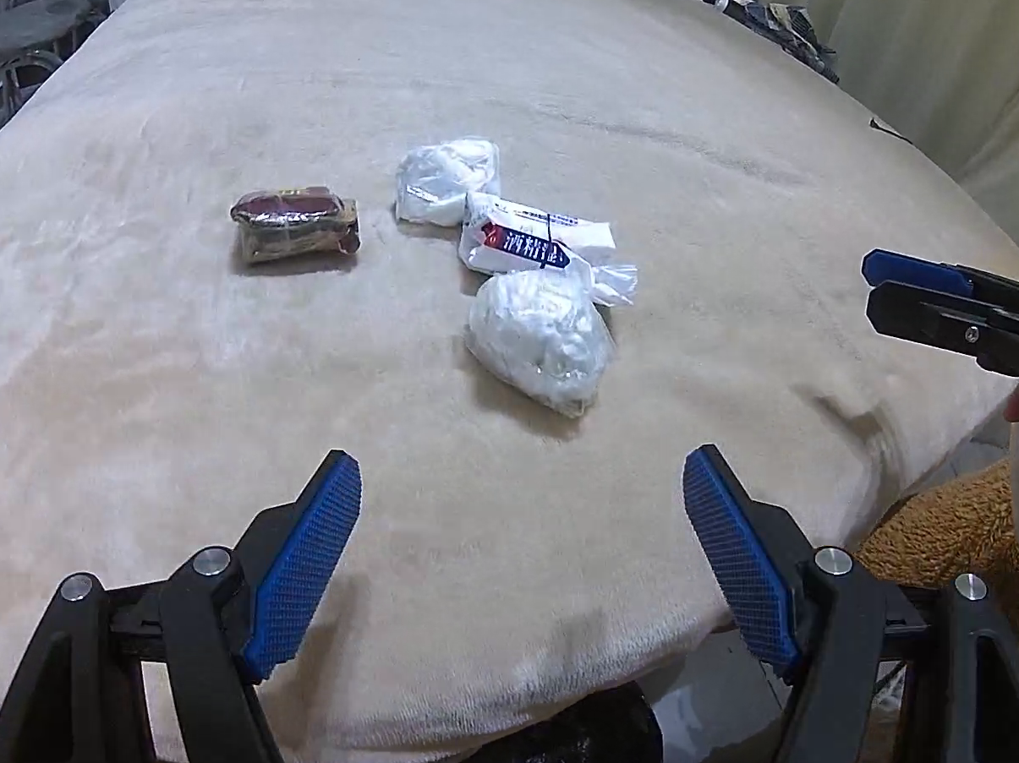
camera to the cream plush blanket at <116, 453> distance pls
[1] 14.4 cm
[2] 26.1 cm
[1]
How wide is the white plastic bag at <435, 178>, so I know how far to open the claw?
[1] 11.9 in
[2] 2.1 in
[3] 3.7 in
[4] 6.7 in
[2]
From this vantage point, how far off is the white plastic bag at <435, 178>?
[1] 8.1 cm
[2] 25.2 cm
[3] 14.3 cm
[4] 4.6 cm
[2]
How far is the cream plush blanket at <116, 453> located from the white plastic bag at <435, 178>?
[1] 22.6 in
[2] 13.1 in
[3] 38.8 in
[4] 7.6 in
[4]
